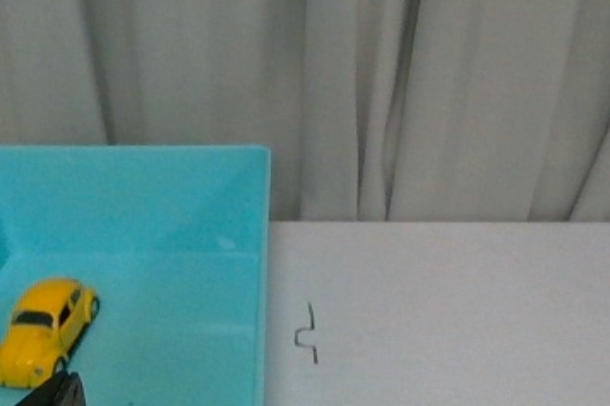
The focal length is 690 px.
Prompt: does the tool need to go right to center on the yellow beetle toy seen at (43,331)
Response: No.

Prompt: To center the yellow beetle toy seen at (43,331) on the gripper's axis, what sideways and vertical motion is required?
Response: 16.7cm to the left, 20.8cm down.

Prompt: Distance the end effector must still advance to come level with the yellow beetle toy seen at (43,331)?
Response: 27.5cm.

